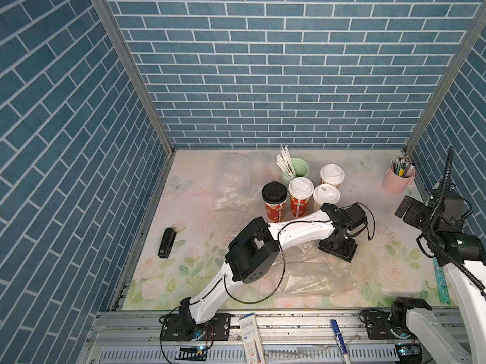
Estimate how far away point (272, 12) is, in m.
0.805
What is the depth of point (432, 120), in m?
1.103
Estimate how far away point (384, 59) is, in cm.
93.1
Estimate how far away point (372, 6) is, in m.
0.795
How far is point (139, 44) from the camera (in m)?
0.880
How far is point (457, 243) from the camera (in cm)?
49.8
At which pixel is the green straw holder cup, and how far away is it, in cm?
(301, 166), 100.5 cm
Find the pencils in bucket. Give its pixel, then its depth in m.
(404, 166), 0.965 m
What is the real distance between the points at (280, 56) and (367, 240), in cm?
75.2
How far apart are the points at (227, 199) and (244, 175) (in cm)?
13.6
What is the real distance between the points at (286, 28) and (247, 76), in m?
0.229
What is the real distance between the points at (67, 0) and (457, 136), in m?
1.304
